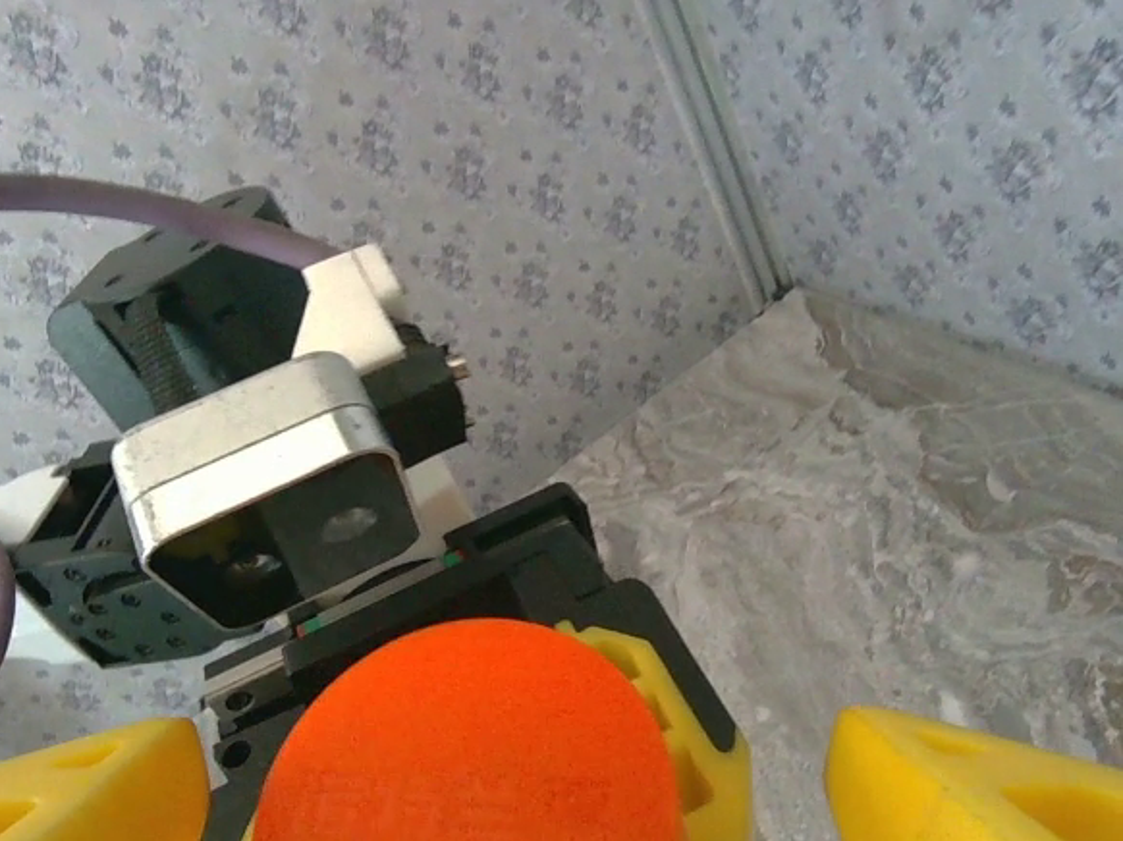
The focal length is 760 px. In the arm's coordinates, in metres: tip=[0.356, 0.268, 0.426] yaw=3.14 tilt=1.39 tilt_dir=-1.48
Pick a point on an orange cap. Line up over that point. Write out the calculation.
Orange cap: at (477, 776)
Where the gripper would land: (516, 748)
Error right in the picture ≈ 0.000 m
Error up in the picture ≈ -0.009 m
Picture right, in the arm's axes = (cos(yaw), sin(yaw)) = (cos(3.14), sin(3.14)) = (-1.000, 0.002)
Picture up, in the arm's axes = (-sin(yaw), cos(yaw)) = (-0.002, -1.000)
Move = error right × picture right + error up × picture up = 0.000 × (-1.000, 0.002) + (-0.009) × (-0.002, -1.000) = (0.000, 0.009) m
New position = tip + move = (0.356, 0.268) + (0.000, 0.009) = (0.356, 0.277) m
Distance to move = √(0.000² + 0.009²) = 0.009 m
Lined up before moving (within 0.02 m)? 0.009 < 0.02, so yes
